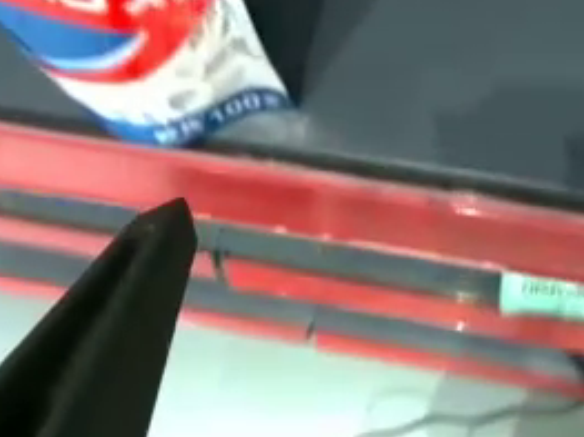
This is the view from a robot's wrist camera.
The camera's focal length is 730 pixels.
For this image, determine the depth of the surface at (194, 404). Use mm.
1198mm
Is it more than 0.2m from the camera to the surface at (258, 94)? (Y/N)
Y
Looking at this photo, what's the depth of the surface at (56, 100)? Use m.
0.334m
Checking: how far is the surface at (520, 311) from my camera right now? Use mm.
615mm
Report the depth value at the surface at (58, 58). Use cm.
27.6cm
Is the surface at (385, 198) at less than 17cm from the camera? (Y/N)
N
